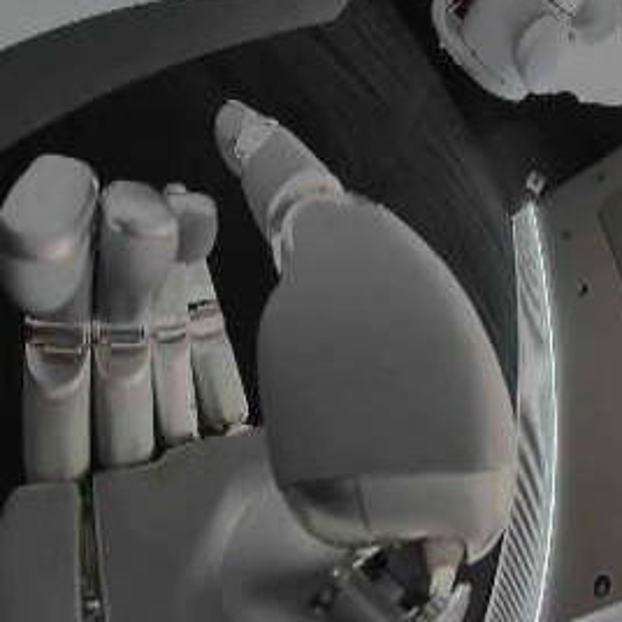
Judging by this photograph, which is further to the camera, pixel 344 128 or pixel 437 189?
pixel 437 189

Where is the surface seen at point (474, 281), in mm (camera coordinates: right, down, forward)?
(850, -95, 1532)

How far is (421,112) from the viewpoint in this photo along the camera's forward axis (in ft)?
5.265

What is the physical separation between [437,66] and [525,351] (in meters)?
1.898

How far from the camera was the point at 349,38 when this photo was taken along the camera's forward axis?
1.246m

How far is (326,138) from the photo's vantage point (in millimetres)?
970

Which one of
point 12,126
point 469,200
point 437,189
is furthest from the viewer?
point 469,200

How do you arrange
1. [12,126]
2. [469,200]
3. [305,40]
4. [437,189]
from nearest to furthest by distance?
[12,126] → [305,40] → [437,189] → [469,200]

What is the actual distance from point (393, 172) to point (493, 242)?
1140mm

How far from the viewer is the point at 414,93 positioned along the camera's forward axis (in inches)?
63.25

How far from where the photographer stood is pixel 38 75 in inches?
5.76

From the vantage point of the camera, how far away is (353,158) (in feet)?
3.442

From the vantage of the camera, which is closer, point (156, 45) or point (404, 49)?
point (156, 45)

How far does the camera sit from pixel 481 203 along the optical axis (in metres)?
1.950

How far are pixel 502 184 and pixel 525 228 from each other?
408mm

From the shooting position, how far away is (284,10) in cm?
40.9

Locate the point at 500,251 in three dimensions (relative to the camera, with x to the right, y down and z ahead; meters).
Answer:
(1.321, -0.279, 1.985)

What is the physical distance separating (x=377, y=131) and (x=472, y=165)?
1240mm

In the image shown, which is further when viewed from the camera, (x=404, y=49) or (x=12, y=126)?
(x=404, y=49)

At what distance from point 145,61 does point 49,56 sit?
4.88 inches

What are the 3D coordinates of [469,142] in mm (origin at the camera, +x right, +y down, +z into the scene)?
(1281, -986, 2167)

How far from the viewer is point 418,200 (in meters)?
1.305

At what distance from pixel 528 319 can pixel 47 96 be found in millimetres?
2435
